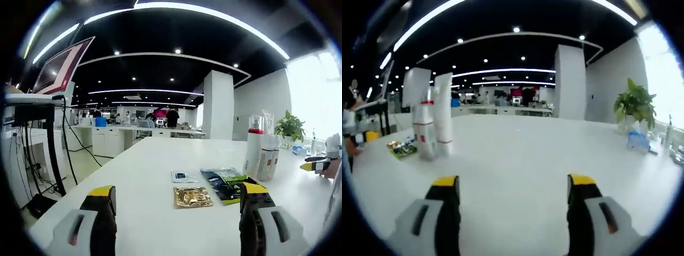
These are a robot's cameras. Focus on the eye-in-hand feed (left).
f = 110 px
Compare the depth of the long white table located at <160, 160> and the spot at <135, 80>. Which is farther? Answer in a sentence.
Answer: Ranking the long white table located at <160, 160> and the spot at <135, 80> by depth, the farther comes out as the spot at <135, 80>.
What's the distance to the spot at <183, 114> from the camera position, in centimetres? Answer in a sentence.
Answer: The depth of the spot at <183, 114> is 494.8 cm.
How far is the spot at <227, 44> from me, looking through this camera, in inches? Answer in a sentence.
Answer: The range from the camera to the spot at <227, 44> is 64.0 in.
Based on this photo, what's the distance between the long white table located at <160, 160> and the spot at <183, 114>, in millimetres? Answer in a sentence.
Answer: Measured in 3D, the distance from the long white table located at <160, 160> to the spot at <183, 114> is 4710 mm.
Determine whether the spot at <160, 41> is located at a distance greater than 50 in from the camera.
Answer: yes
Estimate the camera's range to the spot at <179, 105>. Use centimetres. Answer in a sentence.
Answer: From where the picture was taken, the spot at <179, 105> is about 489.3 cm away.
